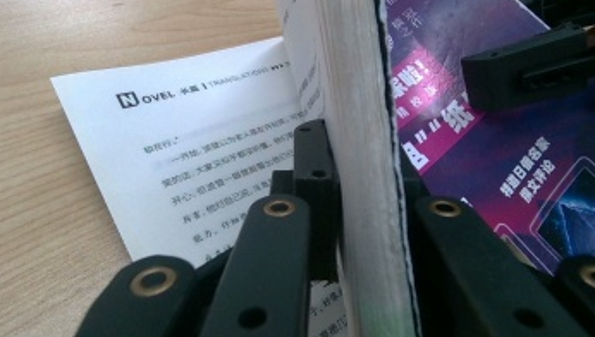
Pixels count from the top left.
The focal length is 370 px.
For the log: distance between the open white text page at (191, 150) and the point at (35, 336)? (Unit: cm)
My estimate is 6.7cm.
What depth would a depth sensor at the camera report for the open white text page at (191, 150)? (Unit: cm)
13.4cm from the camera.
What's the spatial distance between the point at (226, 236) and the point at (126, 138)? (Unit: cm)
Around 5.0cm, point to point.
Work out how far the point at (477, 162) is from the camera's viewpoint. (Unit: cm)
The depth is 13.9cm.
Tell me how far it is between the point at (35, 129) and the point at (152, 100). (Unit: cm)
About 3.8cm apart.
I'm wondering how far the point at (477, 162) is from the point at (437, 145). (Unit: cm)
I get 1.6cm.
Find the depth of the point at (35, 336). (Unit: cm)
9.6cm from the camera.
